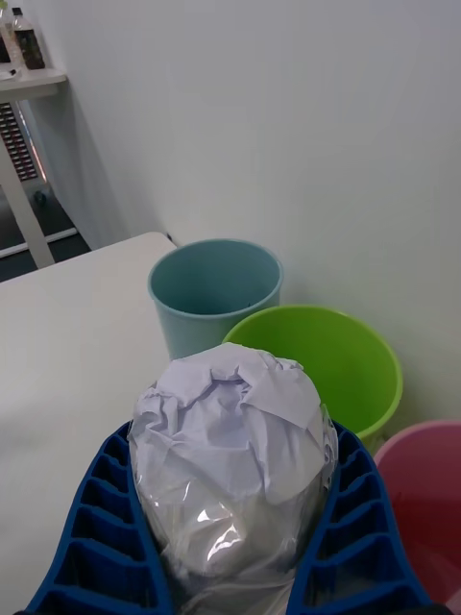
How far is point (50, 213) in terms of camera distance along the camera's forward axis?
10.255 ft

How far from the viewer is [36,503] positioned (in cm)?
47.9

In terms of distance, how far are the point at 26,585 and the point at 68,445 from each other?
6.64 inches

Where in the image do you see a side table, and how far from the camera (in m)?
[23, 87], 1.390 m

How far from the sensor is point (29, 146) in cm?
310.1

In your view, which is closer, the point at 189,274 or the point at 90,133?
the point at 189,274

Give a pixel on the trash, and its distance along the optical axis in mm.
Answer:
(231, 452), 91 mm

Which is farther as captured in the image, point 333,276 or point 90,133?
point 90,133

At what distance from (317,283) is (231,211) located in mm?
229

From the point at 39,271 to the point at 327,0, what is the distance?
792 millimetres

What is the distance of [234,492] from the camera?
0.284 ft

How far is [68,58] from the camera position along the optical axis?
4.100 feet

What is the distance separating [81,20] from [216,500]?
1.300 m

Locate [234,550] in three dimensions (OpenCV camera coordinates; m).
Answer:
(0.002, 0.052, 0.082)

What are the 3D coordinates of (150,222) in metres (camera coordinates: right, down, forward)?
(-0.224, -0.259, 1.113)

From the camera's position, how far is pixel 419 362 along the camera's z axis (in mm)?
426

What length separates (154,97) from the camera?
0.782 metres

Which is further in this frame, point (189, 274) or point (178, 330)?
point (189, 274)

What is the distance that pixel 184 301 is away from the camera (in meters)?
0.569
